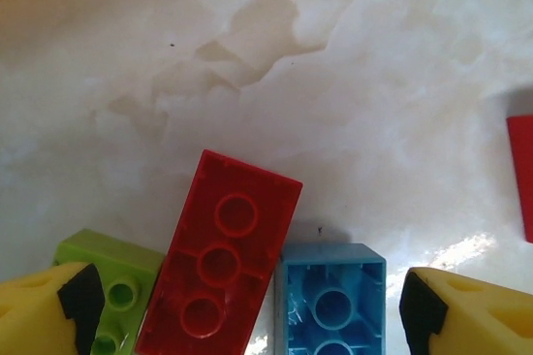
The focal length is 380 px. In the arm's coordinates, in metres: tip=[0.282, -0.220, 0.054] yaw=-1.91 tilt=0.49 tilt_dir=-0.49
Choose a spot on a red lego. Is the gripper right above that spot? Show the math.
Red lego: at (227, 243)
Spot straight below the gripper: (244, 259)
Offset right in the image: about -0.005 m
Offset up in the image: about 0.005 m
Image right, in the arm's axes = (cos(yaw), sin(yaw)) = (cos(-1.91), sin(-1.91)) = (-0.333, -0.943)
Image up, in the arm's axes = (-sin(yaw), cos(yaw)) = (0.943, -0.333)
Move = offset right * image right + offset up * image up = -0.005 * (-0.333, -0.943) + 0.005 * (0.943, -0.333) = (0.006, 0.003) m
New position = tip + move = (0.282, -0.220) + (0.006, 0.003) = (0.288, -0.217) m
Length of the move = sqrt(0.006^2 + 0.003^2) = 0.007 m
Lined up (within 0.02 m)? 0.007 < 0.02, so yes
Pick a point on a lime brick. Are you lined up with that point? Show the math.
Lime brick: at (128, 267)
Spot straight below the gripper: (244, 259)
Offset right in the image: about -0.035 m
Offset up in the image: about -0.003 m
Image right, in the arm's axes = (cos(yaw), sin(yaw)) = (cos(-1.91), sin(-1.91)) = (-0.333, -0.943)
Image up, in the arm's axes = (-sin(yaw), cos(yaw)) = (0.943, -0.333)
Move = offset right * image right + offset up * image up = -0.035 * (-0.333, -0.943) + (-0.003) * (0.943, -0.333) = (0.009, 0.034) m
New position = tip + move = (0.282, -0.220) + (0.009, 0.034) = (0.291, -0.186) m
Length of the move = sqrt(0.009^2 + 0.034^2) = 0.035 m
Lined up (within 0.02 m)? 0.035 >= 0.02, so no
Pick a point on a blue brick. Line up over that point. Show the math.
Blue brick: at (329, 284)
Spot straight below the gripper: (244, 259)
Offset right in the image: about 0.027 m
Offset up in the image: about -0.007 m
Image right, in the arm's axes = (cos(yaw), sin(yaw)) = (cos(-1.91), sin(-1.91)) = (-0.333, -0.943)
Image up, in the arm's axes = (-sin(yaw), cos(yaw)) = (0.943, -0.333)
Move = offset right * image right + offset up * image up = 0.027 * (-0.333, -0.943) + (-0.007) * (0.943, -0.333) = (-0.016, -0.023) m
New position = tip + move = (0.282, -0.220) + (-0.016, -0.023) = (0.266, -0.243) m
Length of the move = sqrt((-0.016)^2 + (-0.023)^2) = 0.028 m
Already lined up (within 0.02 m)? 0.028 >= 0.02, so no
